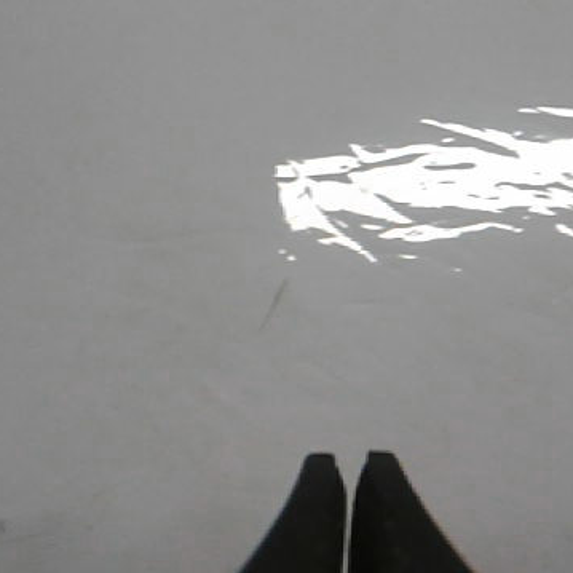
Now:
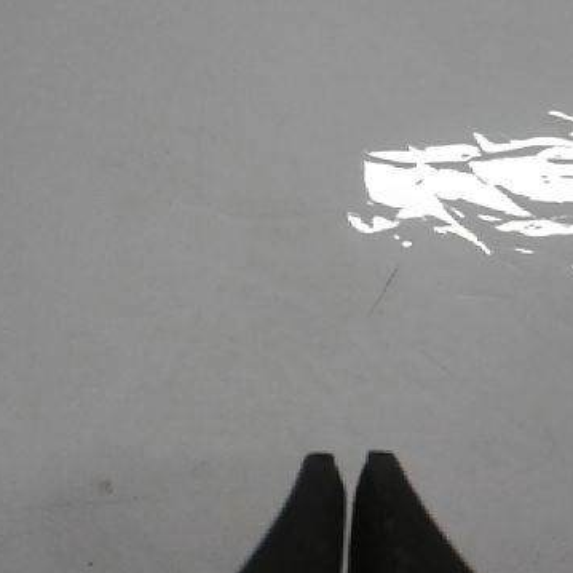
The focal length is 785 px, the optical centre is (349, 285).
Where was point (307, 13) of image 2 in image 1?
[177, 34]
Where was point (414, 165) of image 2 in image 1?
[295, 179]
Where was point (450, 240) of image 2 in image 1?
[336, 250]
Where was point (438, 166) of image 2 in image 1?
[318, 179]
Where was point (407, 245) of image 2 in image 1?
[293, 258]
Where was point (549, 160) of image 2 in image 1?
[425, 167]
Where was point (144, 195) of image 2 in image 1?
[16, 227]
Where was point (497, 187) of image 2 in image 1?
[377, 196]
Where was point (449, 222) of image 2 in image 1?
[333, 233]
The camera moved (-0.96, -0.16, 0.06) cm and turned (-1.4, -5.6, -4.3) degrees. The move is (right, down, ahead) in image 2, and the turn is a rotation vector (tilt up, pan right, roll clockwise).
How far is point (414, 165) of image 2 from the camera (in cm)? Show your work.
Same point in image 1: (295, 179)
Lens distortion: small
With the camera's turn undone = (295, 179) rotated by (1.4, 5.6, 4.3) degrees = (381, 159)
Shift in x = 381 - 414 = -33 px
Pixels from centre = 381 - 349 = 32 px
Depth = (focal length * move right - pixels from centre * move ahead) / shift = (785 * (-0.96) - 32 * 0.06) / (-33) = (-753.6 - 1.92) / (-33) = -755.52 / (-33) = 22.9 cm
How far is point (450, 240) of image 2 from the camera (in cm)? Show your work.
Same point in image 1: (336, 250)
Lens distortion: small
With the camera's turn undone = (336, 250) rotated by (1.4, 5.6, 4.3) degrees = (416, 233)
Shift in x = 416 - 450 = -34 px
Pixels from centre = 416 - 349 = 67 px
Depth = (focal length * move right - pixels from centre * move ahead) / shift = (785 * (-0.96) - 67 * 0.06) / (-34) = (-753.6 - 4.02) / (-34) = -757.62 / (-34) = 22.3 cm
